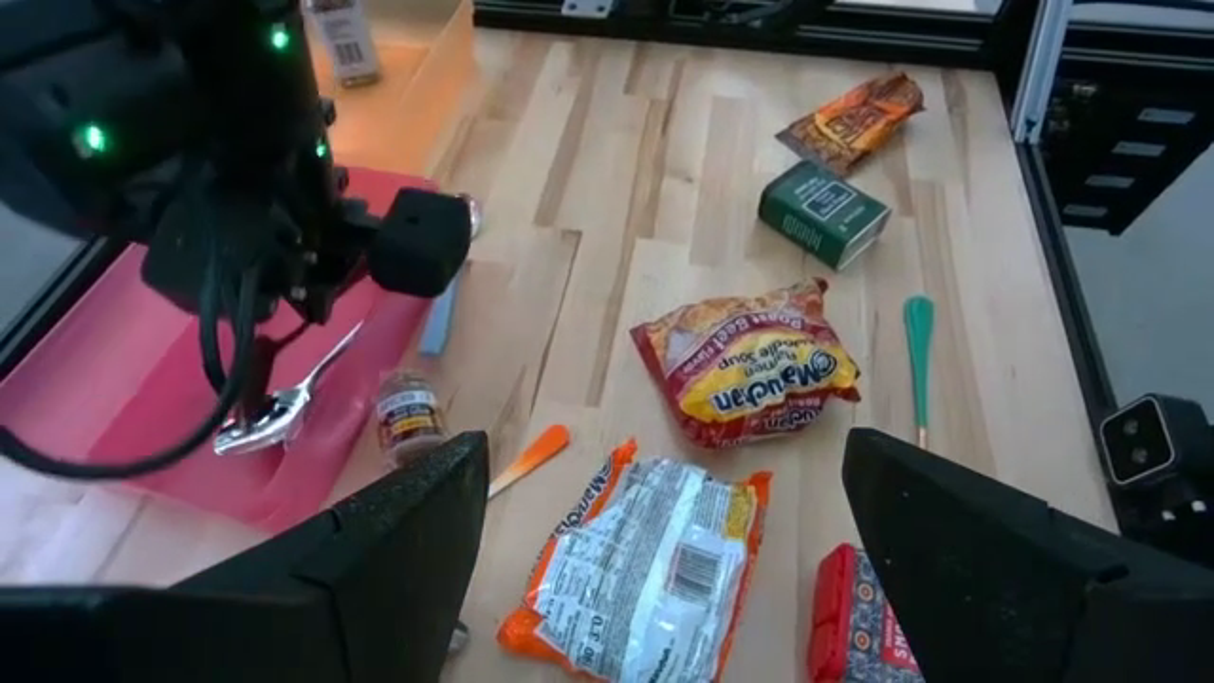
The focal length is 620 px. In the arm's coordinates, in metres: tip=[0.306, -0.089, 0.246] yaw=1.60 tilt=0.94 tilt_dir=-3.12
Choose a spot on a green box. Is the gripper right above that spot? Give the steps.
Green box: at (820, 211)
Going straight down, the gripper lands at: (635, 643)
Offset right in the picture ≈ 0.147 m
Offset up in the picture ≈ 0.296 m
Picture right, in the arm's axes = (cos(yaw), sin(yaw)) = (cos(1.60), sin(1.60)) = (-0.029, 1.000)
Picture up, in the arm's axes = (-sin(yaw), cos(yaw)) = (-1.000, -0.029)
Move = offset right · picture right + offset up · picture up = 0.147 · (-0.029, 1.000) + 0.296 · (-1.000, -0.029) = (-0.300, 0.138) m
New position = tip + move = (0.306, -0.089) + (-0.300, 0.138) = (0.006, 0.049) m
Distance to move = √((-0.300)² + 0.138²) = 0.330 m
Lined up (within 0.02 m)? 0.330 ≥ 0.02, so no
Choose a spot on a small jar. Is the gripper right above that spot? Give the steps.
Small jar: at (410, 425)
Going straight down, the gripper lands at: (635, 643)
Offset right in the picture ≈ -0.129 m
Offset up in the picture ≈ 0.117 m
Picture right, in the arm's axes = (cos(yaw), sin(yaw)) = (cos(1.60), sin(1.60)) = (-0.029, 1.000)
Picture up, in the arm's axes = (-sin(yaw), cos(yaw)) = (-1.000, -0.029)
Move = offset right · picture right + offset up · picture up = -0.129 · (-0.029, 1.000) + 0.117 · (-1.000, -0.029) = (-0.113, -0.132) m
New position = tip + move = (0.306, -0.089) + (-0.113, -0.132) = (0.193, -0.221) m
Distance to move = √((-0.113)² + (-0.132)²) = 0.174 m
Lined up (within 0.02 m)? 0.174 ≥ 0.02, so no
